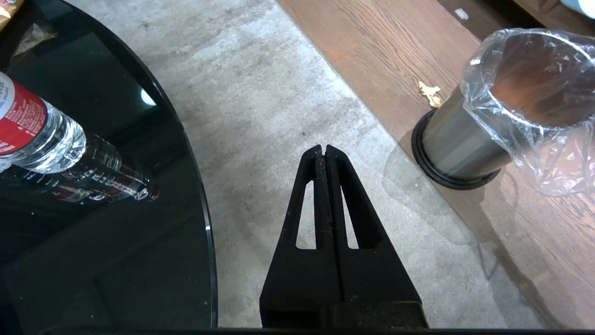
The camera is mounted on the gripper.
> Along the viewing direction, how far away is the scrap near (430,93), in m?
Approx. 0.85 m
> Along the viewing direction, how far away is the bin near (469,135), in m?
Approx. 0.60 m
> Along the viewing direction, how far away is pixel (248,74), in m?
Approx. 0.88 m
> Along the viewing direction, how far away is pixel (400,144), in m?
Approx. 0.80 m
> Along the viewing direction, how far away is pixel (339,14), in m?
Approx. 0.95 m
